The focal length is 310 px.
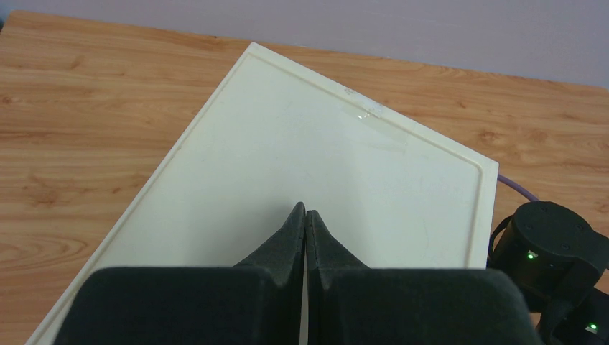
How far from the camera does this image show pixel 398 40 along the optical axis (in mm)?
523

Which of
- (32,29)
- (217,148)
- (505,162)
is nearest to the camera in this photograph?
(217,148)

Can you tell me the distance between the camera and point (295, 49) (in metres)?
0.516

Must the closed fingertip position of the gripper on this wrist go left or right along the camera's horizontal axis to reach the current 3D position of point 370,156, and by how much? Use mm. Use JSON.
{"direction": "right", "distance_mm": 35}

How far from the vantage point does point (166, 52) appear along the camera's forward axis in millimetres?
459

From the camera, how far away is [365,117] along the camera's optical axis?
185 mm

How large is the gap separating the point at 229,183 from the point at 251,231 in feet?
0.091

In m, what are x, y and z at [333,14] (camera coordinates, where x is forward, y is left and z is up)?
(0.471, -0.036, 0.245)

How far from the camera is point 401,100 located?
1.718 ft

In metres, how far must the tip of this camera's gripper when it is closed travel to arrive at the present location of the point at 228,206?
0.040

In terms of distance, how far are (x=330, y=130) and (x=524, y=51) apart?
0.579m

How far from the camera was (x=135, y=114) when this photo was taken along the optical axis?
40.7 centimetres

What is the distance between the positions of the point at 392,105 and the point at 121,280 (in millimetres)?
522

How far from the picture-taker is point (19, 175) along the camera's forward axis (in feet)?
1.139

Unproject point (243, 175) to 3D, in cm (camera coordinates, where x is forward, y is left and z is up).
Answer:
(16.1, 3.5, 0.0)

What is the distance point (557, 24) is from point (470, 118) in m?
0.203

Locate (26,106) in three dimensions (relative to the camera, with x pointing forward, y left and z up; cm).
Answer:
(38.1, 35.1, 8.6)

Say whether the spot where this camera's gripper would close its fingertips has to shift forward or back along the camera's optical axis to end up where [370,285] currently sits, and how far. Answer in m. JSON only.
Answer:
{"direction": "back", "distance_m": 0.116}

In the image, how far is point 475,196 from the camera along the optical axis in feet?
0.578

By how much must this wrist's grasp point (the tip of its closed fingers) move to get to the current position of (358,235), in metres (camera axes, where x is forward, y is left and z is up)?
(0.007, -0.025, -0.012)

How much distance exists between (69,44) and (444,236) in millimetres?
531

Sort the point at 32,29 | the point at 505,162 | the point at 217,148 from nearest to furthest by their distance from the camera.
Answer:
the point at 217,148, the point at 32,29, the point at 505,162

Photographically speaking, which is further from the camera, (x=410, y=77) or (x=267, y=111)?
(x=410, y=77)

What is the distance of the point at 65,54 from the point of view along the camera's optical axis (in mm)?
420

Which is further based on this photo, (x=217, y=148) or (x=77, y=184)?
(x=77, y=184)

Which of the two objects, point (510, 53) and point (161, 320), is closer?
point (161, 320)

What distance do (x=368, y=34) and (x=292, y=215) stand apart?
463mm
